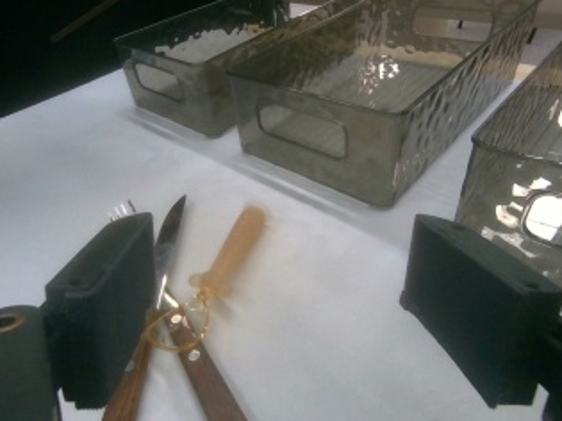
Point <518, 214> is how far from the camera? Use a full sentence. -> Measured from the camera, point <518, 214> is 213 mm away.
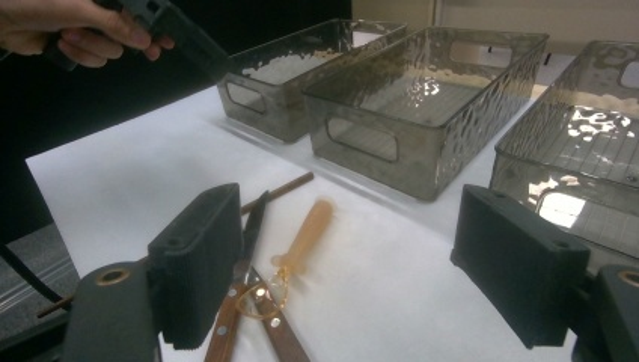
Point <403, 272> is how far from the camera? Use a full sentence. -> Measured from the camera, point <403, 272> is 240 mm away.
